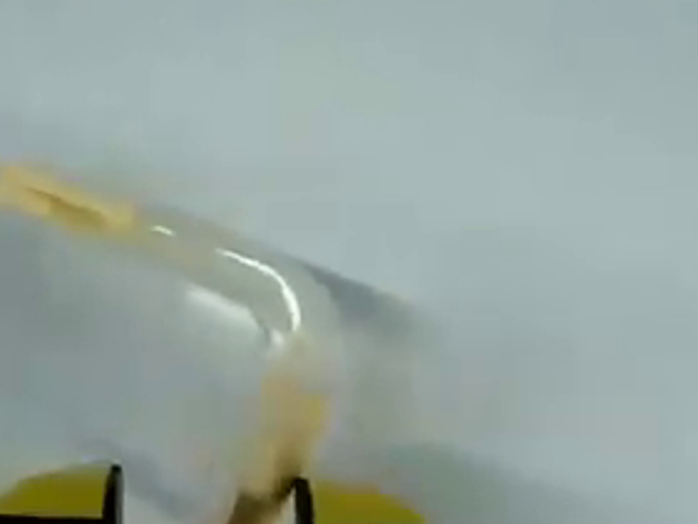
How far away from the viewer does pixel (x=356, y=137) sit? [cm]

20.4 centimetres

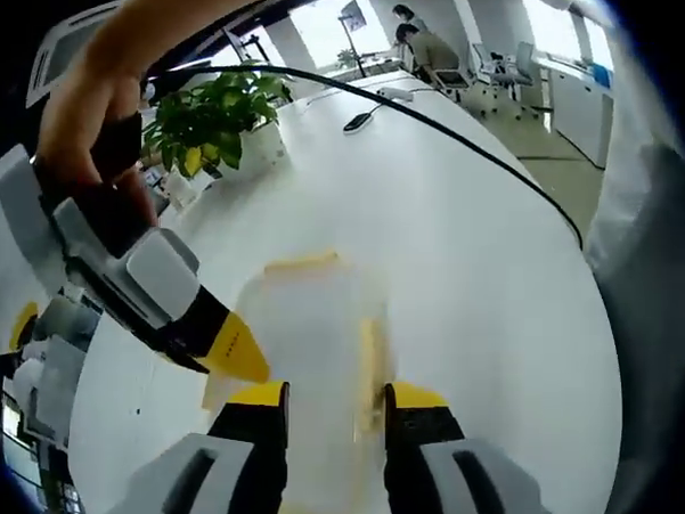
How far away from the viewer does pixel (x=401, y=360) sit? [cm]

18.2 centimetres

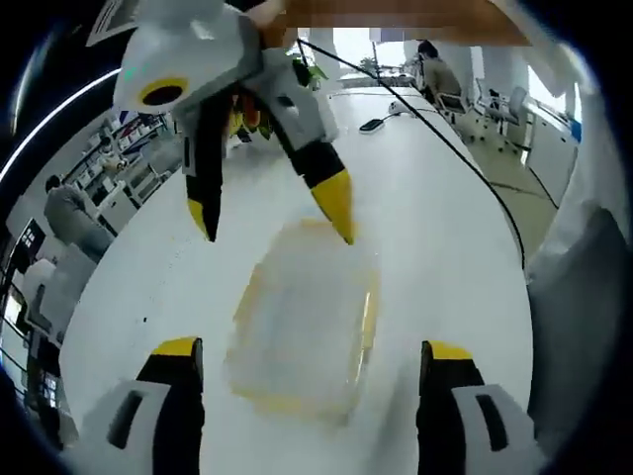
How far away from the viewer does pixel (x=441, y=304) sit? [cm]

20.7 centimetres

